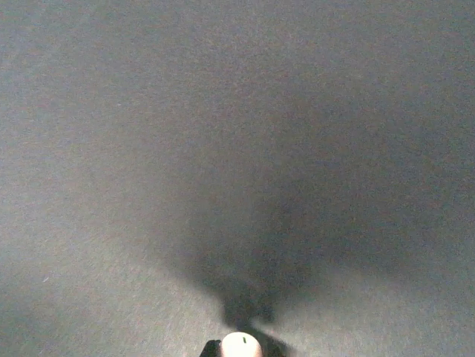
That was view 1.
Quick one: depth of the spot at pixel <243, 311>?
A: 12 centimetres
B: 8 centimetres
A

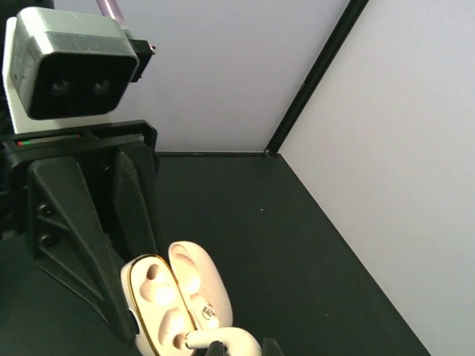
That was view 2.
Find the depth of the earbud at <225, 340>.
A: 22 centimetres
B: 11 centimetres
B

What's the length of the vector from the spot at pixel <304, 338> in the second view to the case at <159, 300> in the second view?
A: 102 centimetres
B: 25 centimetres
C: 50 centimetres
C

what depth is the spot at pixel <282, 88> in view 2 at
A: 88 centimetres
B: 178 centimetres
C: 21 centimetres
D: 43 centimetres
A

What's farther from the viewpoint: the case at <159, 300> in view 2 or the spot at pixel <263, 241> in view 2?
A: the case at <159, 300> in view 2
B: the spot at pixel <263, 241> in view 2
B

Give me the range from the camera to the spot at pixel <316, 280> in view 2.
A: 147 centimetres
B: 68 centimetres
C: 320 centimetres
B

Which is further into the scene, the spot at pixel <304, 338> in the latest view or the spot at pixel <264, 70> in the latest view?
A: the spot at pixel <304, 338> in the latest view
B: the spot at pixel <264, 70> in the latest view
B

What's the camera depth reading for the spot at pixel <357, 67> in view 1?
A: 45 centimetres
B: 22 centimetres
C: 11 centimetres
C

